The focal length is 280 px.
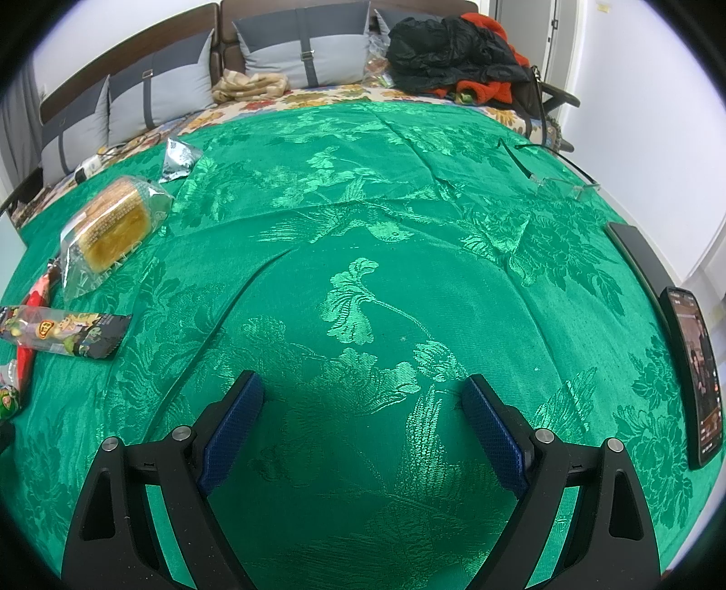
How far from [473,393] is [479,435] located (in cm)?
1.8

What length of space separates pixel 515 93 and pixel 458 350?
45.58 inches

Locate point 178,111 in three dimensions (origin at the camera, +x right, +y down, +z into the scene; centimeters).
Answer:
(-74.8, -78.1, 77.5)

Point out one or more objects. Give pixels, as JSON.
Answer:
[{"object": "bread packet", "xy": [111, 223]}]

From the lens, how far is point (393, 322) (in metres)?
0.14

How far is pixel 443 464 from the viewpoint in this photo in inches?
3.80

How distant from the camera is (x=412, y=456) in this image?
0.10 meters

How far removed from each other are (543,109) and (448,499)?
123.6cm

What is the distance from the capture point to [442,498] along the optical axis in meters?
0.09

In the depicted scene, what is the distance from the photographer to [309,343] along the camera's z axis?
0.13 metres

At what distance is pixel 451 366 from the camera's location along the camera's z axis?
12.3cm

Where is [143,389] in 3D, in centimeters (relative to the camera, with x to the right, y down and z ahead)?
(-11.4, 4.7, 11.0)

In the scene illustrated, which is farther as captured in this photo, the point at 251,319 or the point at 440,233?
the point at 440,233

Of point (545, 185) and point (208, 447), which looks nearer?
point (208, 447)

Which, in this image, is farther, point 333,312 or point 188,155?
point 188,155

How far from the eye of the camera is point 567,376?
116 mm

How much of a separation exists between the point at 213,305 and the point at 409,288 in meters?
0.11

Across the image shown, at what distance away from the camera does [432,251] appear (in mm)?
169
